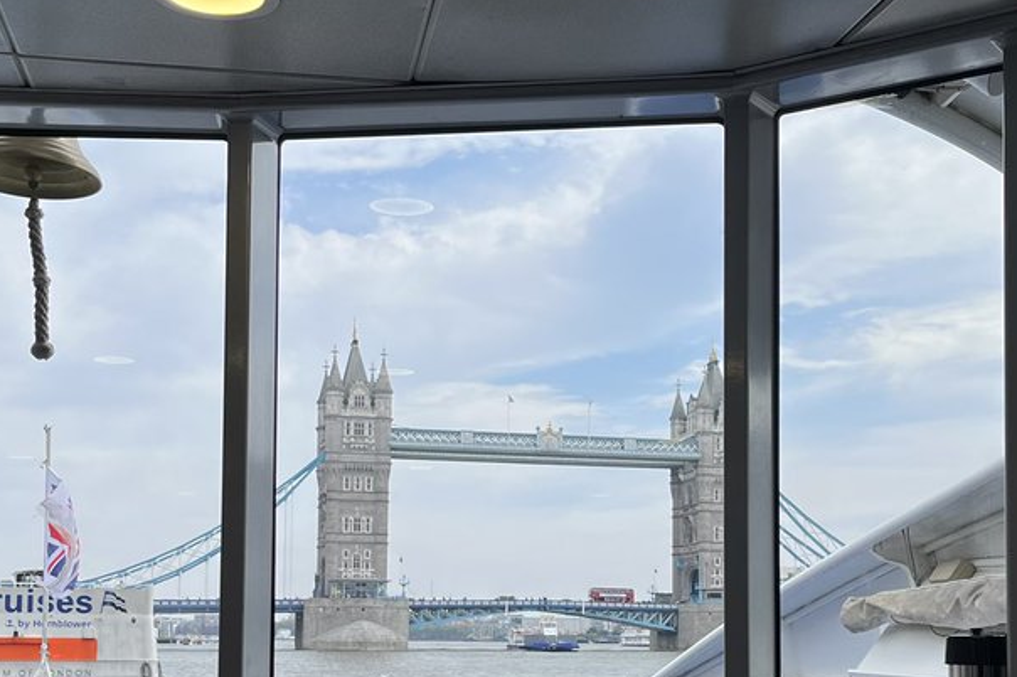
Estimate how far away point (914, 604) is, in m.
2.75
